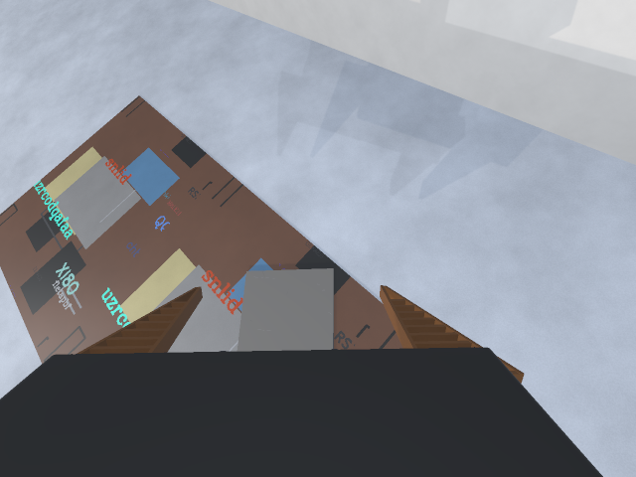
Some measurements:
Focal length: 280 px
Operator: Which one is deeper in the image, the point at (116,72) or the tile seen at (287,310)?
Robot: It's the point at (116,72).
Operator: Which one is deeper in the image, the point at (534,221) or the point at (115,307)?
Robot: It's the point at (115,307).
Operator: Which one is deeper in the image, the point at (113,53) or the point at (487,247)?
Robot: It's the point at (113,53).
